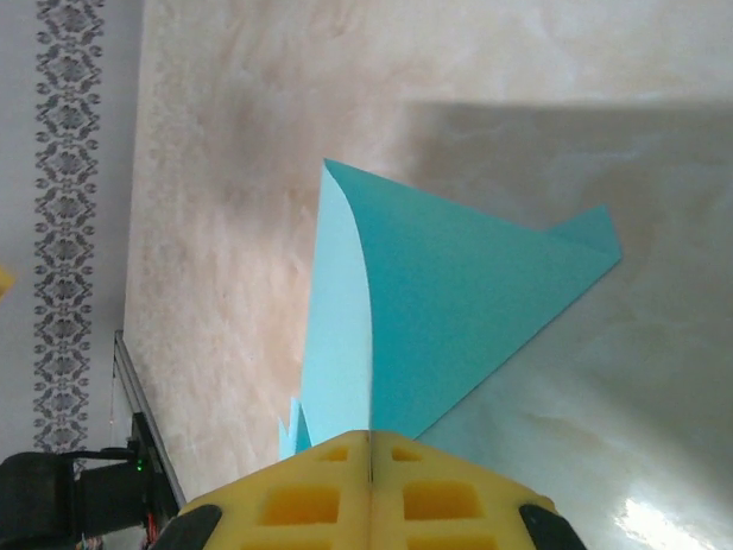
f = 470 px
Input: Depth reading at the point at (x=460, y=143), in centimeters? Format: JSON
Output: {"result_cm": 14.2}
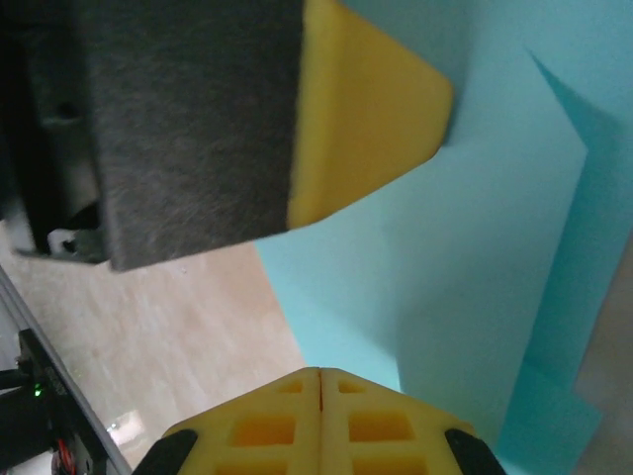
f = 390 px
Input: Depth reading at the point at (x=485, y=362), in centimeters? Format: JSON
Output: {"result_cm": 8.7}
